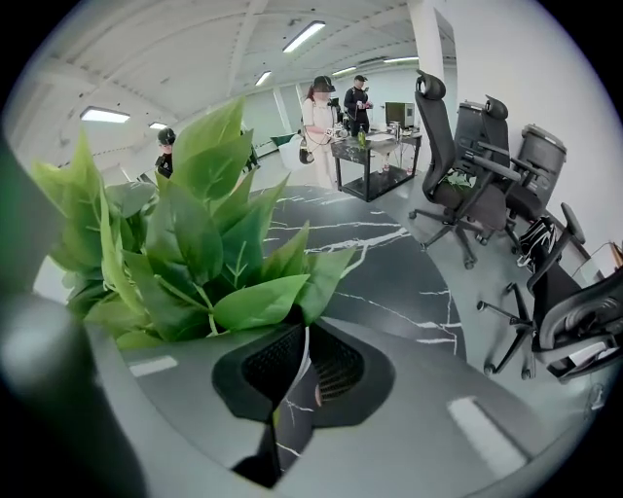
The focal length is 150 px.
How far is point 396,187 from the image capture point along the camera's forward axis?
1.54 meters

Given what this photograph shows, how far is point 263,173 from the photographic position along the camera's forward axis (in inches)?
154.47

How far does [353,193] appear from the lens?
4.997 feet

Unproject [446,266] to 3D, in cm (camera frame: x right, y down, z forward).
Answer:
(98.6, 14.4, 84.6)

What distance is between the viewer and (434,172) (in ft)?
2.21

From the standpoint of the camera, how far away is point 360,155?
1.11 metres

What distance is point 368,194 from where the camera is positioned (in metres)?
1.34

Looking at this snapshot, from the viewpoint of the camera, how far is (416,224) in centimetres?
114.4

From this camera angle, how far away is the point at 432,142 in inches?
22.63

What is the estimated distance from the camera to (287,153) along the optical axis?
340.3 centimetres
